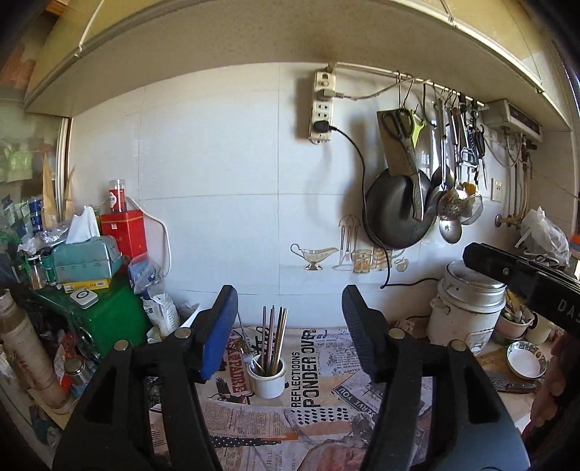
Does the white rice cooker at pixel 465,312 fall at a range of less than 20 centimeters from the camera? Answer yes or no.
no

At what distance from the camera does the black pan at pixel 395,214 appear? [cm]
It's 51.4 centimeters away.

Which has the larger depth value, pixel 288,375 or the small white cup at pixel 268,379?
The farther one is pixel 288,375.

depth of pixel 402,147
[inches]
I'd say 18.6 inches.

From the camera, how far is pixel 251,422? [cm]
The depth is 35.6 centimeters.

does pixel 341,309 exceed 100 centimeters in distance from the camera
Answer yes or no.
no

